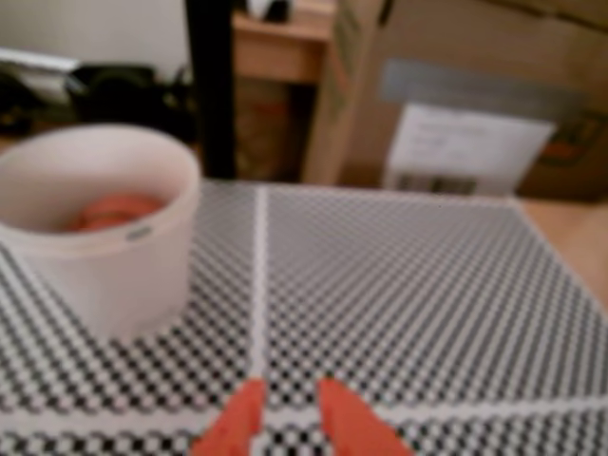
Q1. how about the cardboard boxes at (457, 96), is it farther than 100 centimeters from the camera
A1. No

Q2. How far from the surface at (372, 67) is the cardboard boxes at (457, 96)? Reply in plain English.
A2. 15.3 centimeters or so.

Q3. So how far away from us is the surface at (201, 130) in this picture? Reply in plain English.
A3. The depth is 28.6 centimeters.

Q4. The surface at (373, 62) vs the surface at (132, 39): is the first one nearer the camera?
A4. Yes

